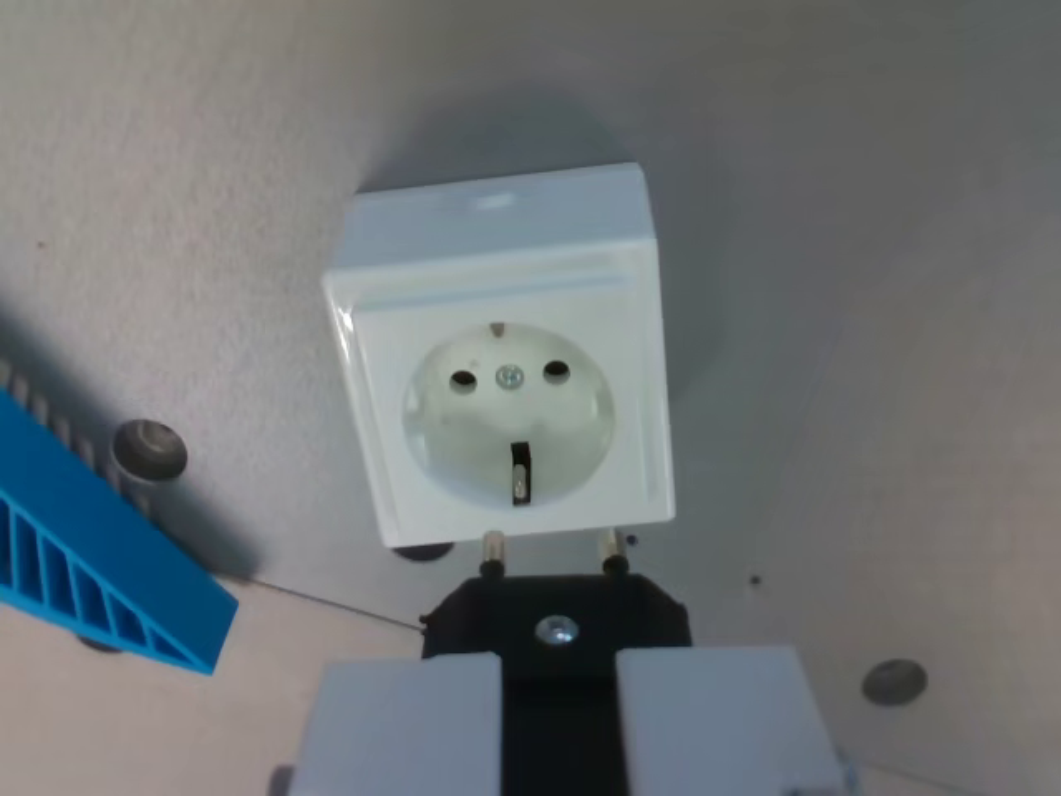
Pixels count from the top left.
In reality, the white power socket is 2.2 inches wide.
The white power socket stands 1.9 inches high.
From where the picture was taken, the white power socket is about 7.7 inches away.
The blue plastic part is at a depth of 9.0 inches.
